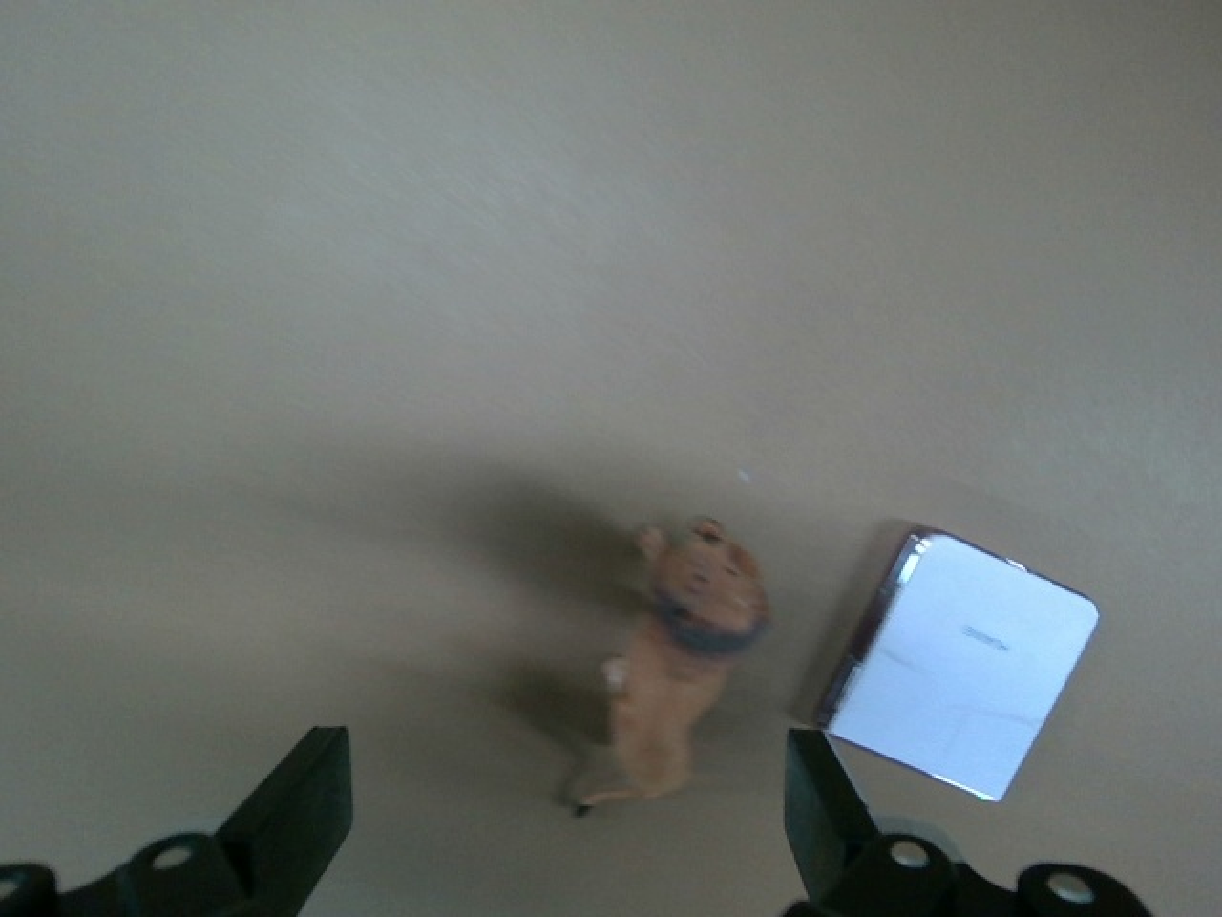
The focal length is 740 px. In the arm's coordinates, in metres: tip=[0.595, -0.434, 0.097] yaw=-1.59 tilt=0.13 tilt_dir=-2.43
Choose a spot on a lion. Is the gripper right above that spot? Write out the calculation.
Lion: pixel (678, 669)
Spot straight below the gripper: (564, 587)
Offset right in the image ≈ 0.033 m
Offset up in the image ≈ -0.006 m
Image right, in the arm's axes = (cos(yaw), sin(yaw)) = (cos(-1.59), sin(-1.59)) = (-0.019, -1.000)
Image up, in the arm's axes = (-sin(yaw), cos(yaw)) = (1.000, -0.019)
Move = offset right · image right + offset up · image up = 0.033 · (-0.019, -1.000) + (-0.006) · (1.000, -0.019) = (-0.007, -0.033) m
New position = tip + move = (0.595, -0.434) + (-0.007, -0.033) = (0.588, -0.467) m
Length of the move = √((-0.007)² + (-0.033)²) = 0.034 m
Lined up (within 0.02 m)? 0.034 ≥ 0.02, so no
